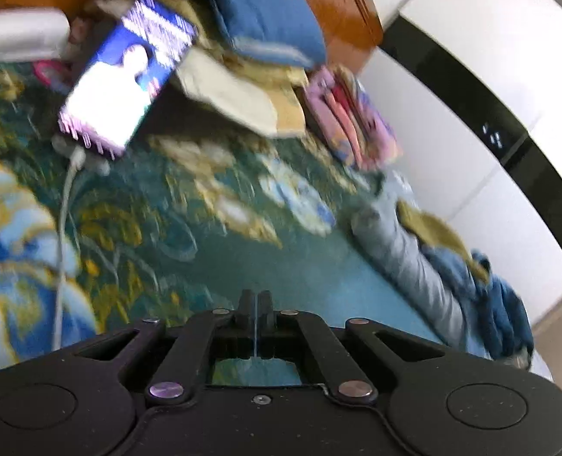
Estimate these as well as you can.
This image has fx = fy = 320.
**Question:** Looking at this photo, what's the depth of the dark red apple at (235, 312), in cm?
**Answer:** I can't tell, because I don't see any dark red apple.

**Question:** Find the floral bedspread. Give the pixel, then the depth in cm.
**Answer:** (181, 206), 34.5 cm

